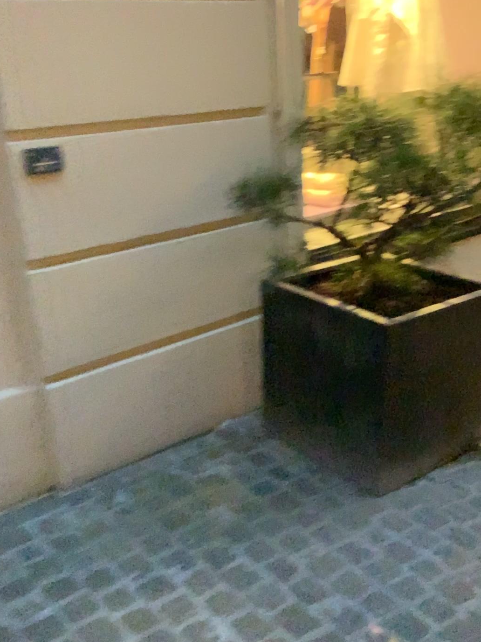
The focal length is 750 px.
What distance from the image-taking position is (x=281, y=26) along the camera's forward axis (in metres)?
2.68

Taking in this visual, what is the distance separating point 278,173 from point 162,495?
125 cm

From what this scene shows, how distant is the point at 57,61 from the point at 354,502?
63.5 inches

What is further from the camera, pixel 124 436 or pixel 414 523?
pixel 124 436

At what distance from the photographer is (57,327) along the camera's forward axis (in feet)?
7.74

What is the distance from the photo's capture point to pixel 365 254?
240 cm

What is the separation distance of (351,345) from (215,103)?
3.16 ft

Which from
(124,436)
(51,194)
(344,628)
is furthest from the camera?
(124,436)

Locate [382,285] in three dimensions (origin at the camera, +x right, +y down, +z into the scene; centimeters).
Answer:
(46, -12, 241)

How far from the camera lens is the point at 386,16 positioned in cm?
374

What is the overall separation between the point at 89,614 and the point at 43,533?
0.41 metres

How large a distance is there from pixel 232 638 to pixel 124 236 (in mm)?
1270

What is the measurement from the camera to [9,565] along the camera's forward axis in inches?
83.0

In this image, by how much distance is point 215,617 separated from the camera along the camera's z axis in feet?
6.22

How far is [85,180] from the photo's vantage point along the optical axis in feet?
7.56

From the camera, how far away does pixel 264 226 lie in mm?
2810

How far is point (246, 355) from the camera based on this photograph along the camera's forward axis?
2.86 m

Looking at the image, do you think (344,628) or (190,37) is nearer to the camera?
(344,628)

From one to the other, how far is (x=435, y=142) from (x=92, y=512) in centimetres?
163

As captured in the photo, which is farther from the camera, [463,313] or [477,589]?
[463,313]

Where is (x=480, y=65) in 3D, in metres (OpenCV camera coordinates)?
(1.38, -1.47, 4.25)

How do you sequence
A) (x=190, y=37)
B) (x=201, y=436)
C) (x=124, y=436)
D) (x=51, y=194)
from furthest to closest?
(x=201, y=436)
(x=124, y=436)
(x=190, y=37)
(x=51, y=194)

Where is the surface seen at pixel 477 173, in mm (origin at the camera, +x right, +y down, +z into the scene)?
(701, -436, 2189)
